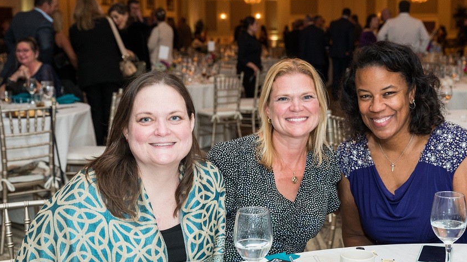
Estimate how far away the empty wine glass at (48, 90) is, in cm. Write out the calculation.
Edges: (47, 80), (47, 100)
Physical size ≈ 17.4 cm
Size in the image = 100 − 80 = 20 px
Focal length ≈ 580 px
Distance = focal length × physical size ÷ size in the image = 580 × 17.4 ÷ 20 = 504.6 cm
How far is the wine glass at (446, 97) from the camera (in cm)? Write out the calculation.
Edges: (447, 84), (445, 113)
Physical size ≈ 25.3 cm
Size in the image = √((447 − 445)² + (113 − 84)²) = 29 px
Distance = focal length × physical size ÷ size in the image = 580 × 25.3 ÷ 29 = 506.0 cm
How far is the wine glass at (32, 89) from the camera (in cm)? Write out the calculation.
Edges: (30, 78), (33, 104)
Physical size ≈ 23.4 cm
Size in the image = √((33 − 30)² + (104 − 78)²) = 26 px
Distance = focal length × physical size ÷ size in the image = 580 × 23.4 ÷ 26 = 522.0 cm
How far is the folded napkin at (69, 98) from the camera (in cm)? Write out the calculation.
Edges: (56, 100), (79, 98)
Physical size ≈ 21.3 cm
Size in the image = √((79 − 56)² + (100 − 98)²) = 23 px
Distance = focal length × physical size ÷ size in the image = 580 × 21.3 ÷ 23 = 537.1 cm
